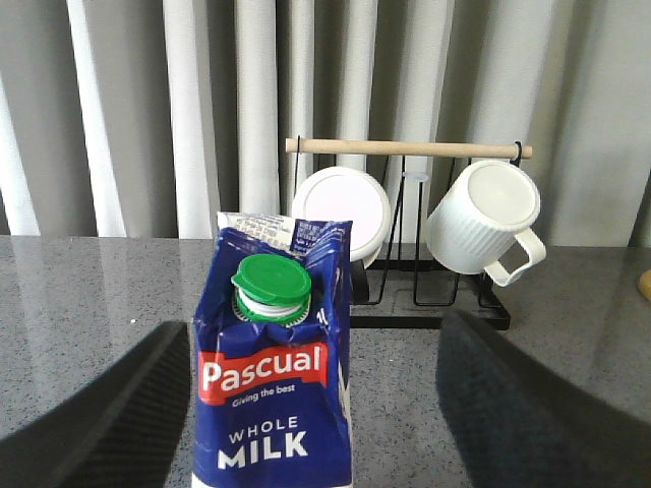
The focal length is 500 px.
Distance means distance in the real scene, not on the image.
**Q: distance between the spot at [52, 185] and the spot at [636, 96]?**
approximately 75 cm

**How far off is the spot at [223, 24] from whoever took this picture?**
approximately 60 cm

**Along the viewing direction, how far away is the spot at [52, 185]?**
approximately 65 cm

